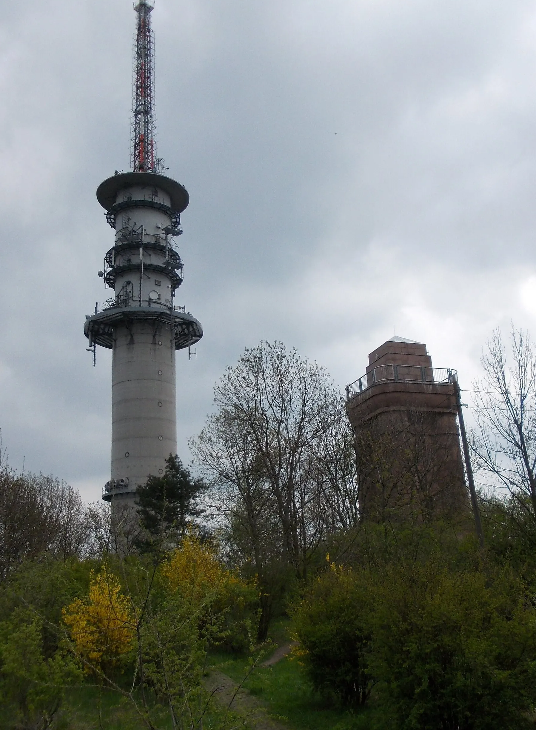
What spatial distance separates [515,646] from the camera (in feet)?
31.6

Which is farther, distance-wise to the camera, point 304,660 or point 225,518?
point 225,518

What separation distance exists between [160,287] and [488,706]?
40.6 metres

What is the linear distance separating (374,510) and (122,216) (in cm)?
3257

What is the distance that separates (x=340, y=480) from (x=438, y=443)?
7.48 metres

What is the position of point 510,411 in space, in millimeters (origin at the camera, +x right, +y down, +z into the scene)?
(7103, 1376, 18176)

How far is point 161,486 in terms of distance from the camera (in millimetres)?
32910

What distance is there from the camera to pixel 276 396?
26.6 metres

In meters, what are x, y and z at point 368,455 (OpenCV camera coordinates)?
(4.55, 4.13, 28.26)

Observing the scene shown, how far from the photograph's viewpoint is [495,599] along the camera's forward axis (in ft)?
33.1

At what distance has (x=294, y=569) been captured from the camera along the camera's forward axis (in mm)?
24287

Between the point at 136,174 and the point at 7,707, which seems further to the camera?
the point at 136,174

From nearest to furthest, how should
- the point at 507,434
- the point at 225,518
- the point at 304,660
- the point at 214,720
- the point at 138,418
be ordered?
the point at 214,720 < the point at 304,660 < the point at 507,434 < the point at 225,518 < the point at 138,418

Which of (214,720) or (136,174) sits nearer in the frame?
(214,720)

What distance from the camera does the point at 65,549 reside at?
28564 millimetres

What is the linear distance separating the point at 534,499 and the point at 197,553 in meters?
11.0

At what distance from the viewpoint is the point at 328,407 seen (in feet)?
88.3

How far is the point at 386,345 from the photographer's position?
120ft

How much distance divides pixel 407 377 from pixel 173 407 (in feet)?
56.4

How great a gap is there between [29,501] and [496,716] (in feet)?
58.2

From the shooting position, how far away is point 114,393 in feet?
142

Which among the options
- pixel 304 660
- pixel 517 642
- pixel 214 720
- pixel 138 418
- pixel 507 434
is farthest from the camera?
pixel 138 418

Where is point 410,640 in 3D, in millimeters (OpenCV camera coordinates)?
(2307, 4464, 10035)
